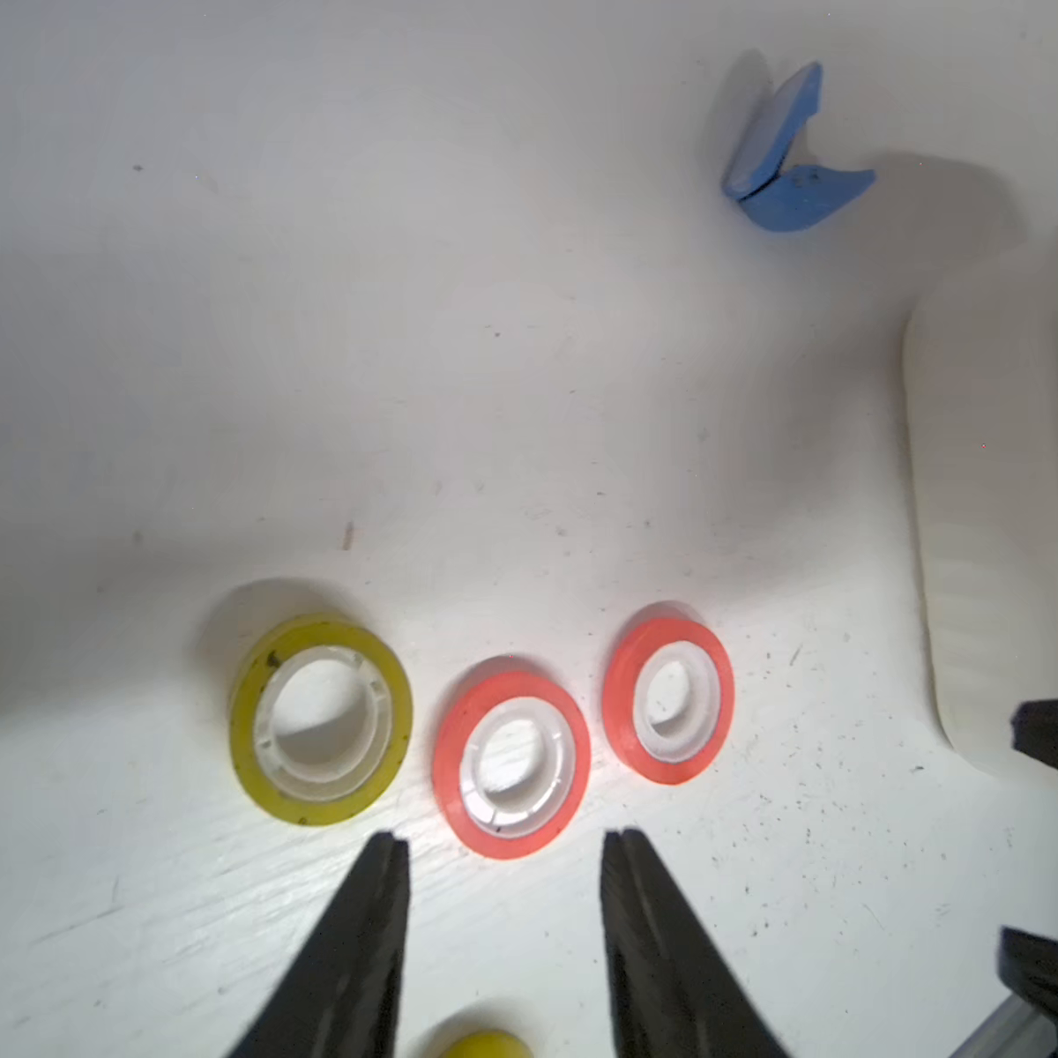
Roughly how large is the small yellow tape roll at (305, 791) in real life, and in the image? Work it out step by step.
Physical span ≈ 4.4 cm
Edges: (231, 719), (411, 719)
Span in pixels = 411 - 231 = 180 px
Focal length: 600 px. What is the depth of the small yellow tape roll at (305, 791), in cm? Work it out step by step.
Depth = focal length × physical span / span in pixels = 600 × 4.4 / 180 = 14.7 cm
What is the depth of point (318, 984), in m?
0.07
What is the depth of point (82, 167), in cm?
14.5
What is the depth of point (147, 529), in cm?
14.9
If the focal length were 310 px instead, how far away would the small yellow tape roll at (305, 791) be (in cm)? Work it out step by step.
Depth = focal length × physical span / span in pixels = 310 × 4.4 / 180 = 7.6 cm
